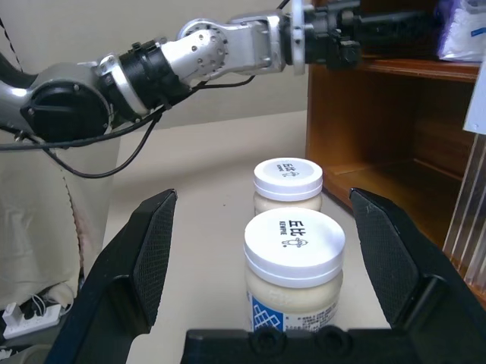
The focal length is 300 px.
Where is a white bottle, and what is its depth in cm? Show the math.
Location: (294, 244)
Endpoints: (246, 269), (341, 269)
Span in the image = 341 − 246 = 95 px
Real span ≈ 5.1 cm
Distance from the camera = focal length × real span ÷ span in the image = 300 × 5.1 ÷ 95 = 16.1 cm
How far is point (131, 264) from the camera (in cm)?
7.0
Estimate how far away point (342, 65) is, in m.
0.28
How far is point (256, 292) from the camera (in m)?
0.17
